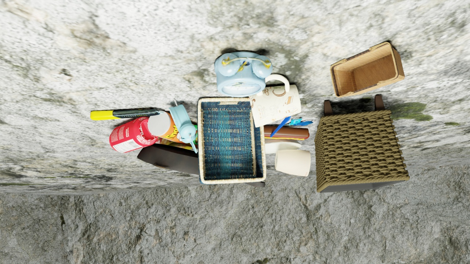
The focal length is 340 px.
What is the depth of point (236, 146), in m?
0.72
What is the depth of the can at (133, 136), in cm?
87.9
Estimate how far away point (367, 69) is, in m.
0.55
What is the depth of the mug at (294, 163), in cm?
111.0
